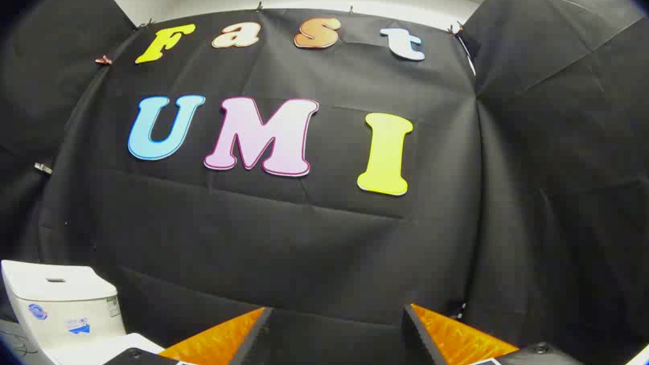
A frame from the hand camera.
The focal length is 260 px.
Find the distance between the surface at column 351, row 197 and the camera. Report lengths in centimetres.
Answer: The surface at column 351, row 197 sits about 78.7 cm away.
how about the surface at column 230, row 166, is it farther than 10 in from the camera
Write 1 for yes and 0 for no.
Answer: 1
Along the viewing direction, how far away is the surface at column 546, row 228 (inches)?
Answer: I'd estimate 20.9 in.
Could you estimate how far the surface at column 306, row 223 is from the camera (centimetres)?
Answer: The camera is 75.8 cm from the surface at column 306, row 223.
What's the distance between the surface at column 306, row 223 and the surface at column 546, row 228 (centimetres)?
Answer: It comes to 70.6 cm.
